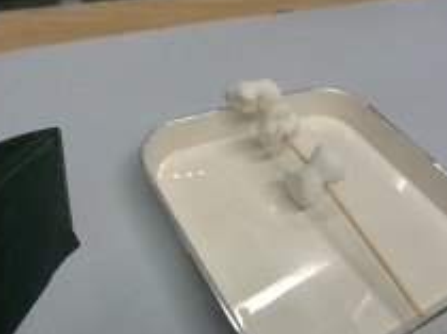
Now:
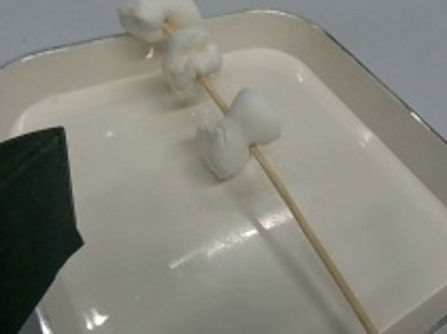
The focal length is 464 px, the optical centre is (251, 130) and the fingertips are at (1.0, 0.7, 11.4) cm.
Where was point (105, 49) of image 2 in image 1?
[216, 118]
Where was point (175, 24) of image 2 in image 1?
[265, 100]
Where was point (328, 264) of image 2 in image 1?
[383, 262]
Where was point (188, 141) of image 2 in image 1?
[278, 182]
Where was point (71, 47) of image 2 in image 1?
[193, 116]
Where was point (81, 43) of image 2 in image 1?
[199, 113]
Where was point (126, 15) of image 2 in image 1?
[231, 95]
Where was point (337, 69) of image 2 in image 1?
[377, 131]
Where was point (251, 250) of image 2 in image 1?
[327, 254]
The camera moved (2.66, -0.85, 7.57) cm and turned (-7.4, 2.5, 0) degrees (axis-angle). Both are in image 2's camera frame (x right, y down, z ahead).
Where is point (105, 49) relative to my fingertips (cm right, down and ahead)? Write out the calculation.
Match in image 1: (216, 118)
Lens distortion: small
Corrected for the turn = (216, 118) rotated by (7.4, -2.5, 0) degrees = (195, 57)
Parallax in x = 195 - 105 = 90 px
Pixels from centre = 195 - 251 = -56 px
Depth = (focal length * move right - pixels from centre * move ahead) / parallax = (464 * 2.66 - (-56) * 7.57) / 90 = (1234.24 - (-423.92)) / 90 = 1658.16 / 90 = 18.4 cm
Right of the camera = (x - centre x) * depth / focal length = (105 - 251) * 18.4 / 464 = -5.8 cm
Down from the camera = (y - centre y) * depth / focal length = (49 - 130) * 18.4 / 464 = -3.2 cm
From the fingertips = (right, down, depth) - fingertips = (-5.8, -3.2, 18.4) - (1.0, 0.7, 11.4) = (-6.8, -3.9, 7.0) cm
Would the fingertips close on that exact spot? no
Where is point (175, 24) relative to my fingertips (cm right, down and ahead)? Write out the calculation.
Match in image 1: (265, 100)
Lens distortion: small
Corrected for the turn = (265, 100) rotated by (7.4, -2.5, 0) degrees = (245, 39)
Parallax in x = 245 - 175 = 70 px
Pixels from centre = 245 - 251 = -6 px
Depth = (focal length * move right - pixels from centre * move ahead) / parallax = (464 * 2.66 - (-6) * 7.57) / 70 = (1234.24 - (-45.42)) / 70 = 1279.66 / 70 = 18.3 cm
Right of the camera = (x - centre x) * depth / focal length = (175 - 251) * 18.3 / 464 = -3.0 cm
Down from the camera = (y - centre y) * depth / focal length = (24 - 130) * 18.3 / 464 = -4.2 cm
From the fingertips = (right, down, depth) - fingertips = (-3.0, -4.2, 18.3) - (1.0, 0.7, 11.4) = (-4.0, -4.9, 6.9) cm
Would the fingertips close on that exact spot? no
